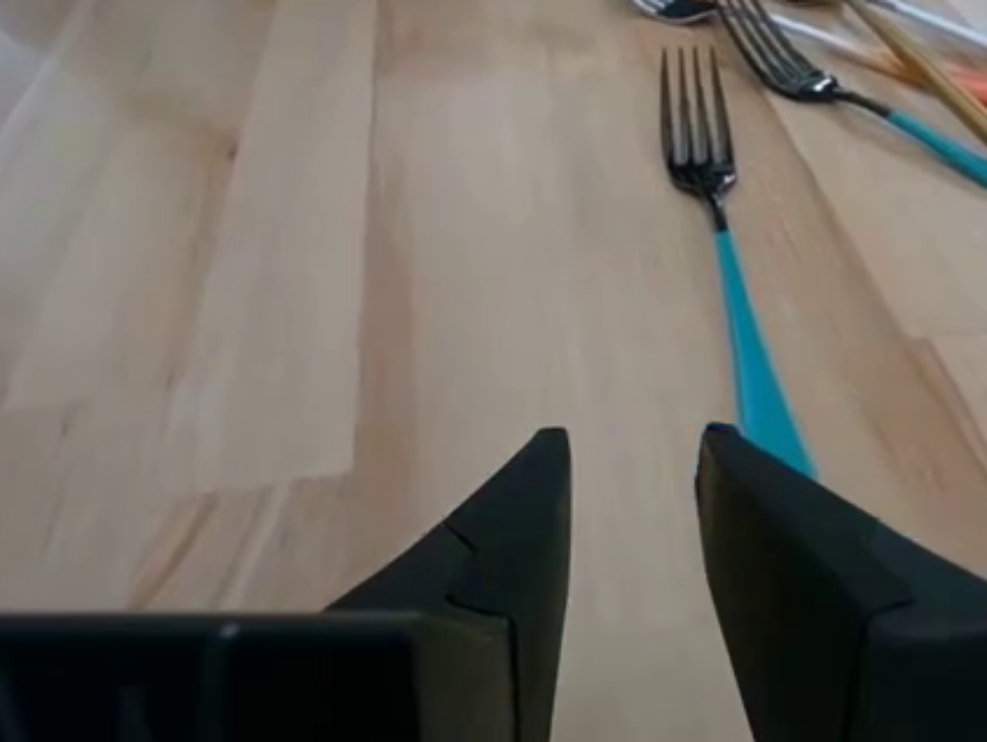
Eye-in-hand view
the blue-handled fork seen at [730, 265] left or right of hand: right
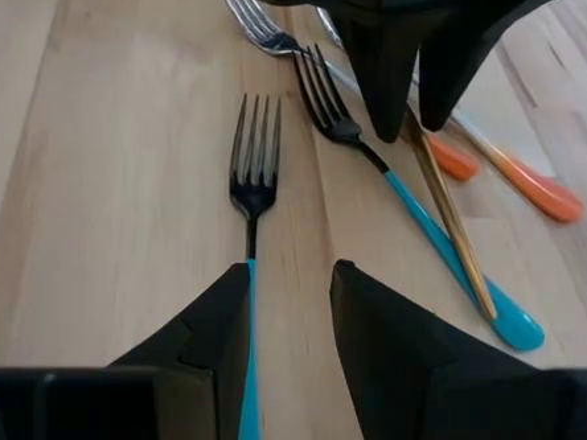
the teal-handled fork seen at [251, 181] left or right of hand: left
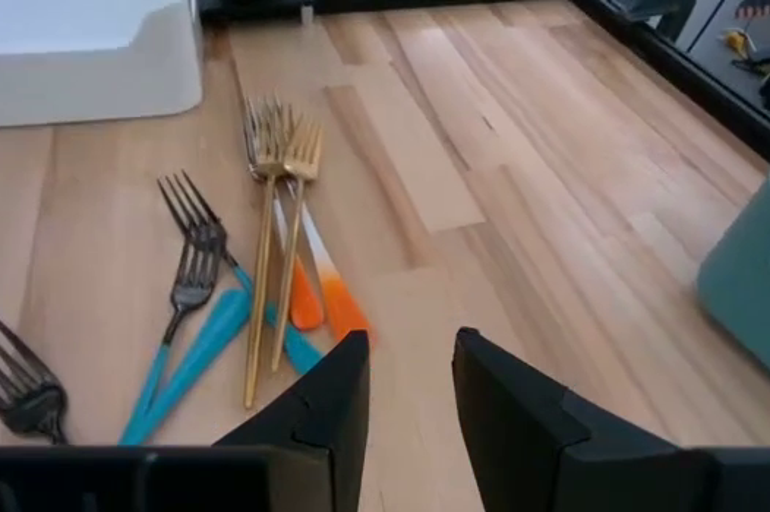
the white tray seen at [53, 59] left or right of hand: left
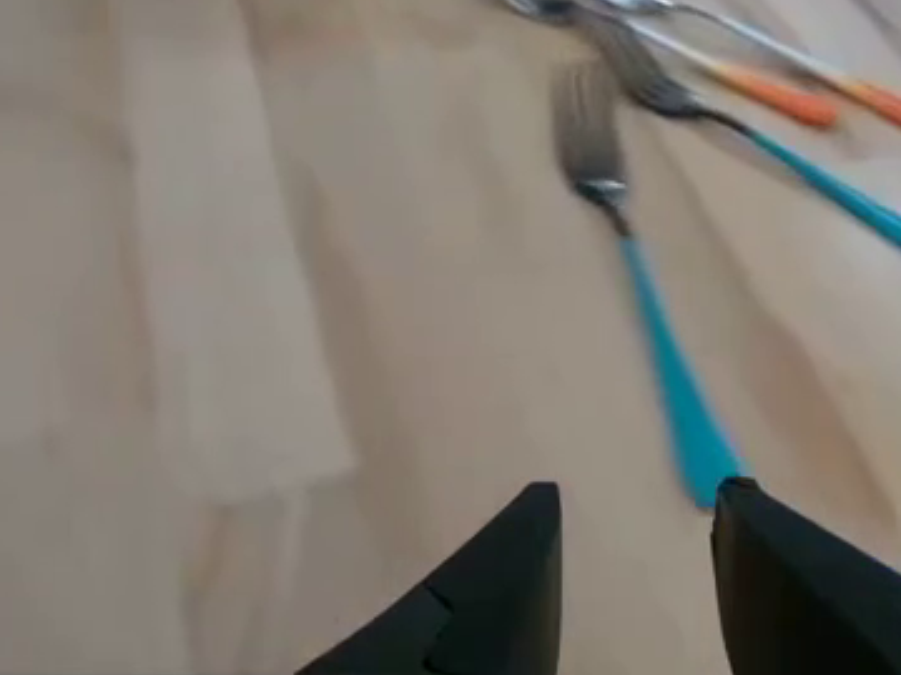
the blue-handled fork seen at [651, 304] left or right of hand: right
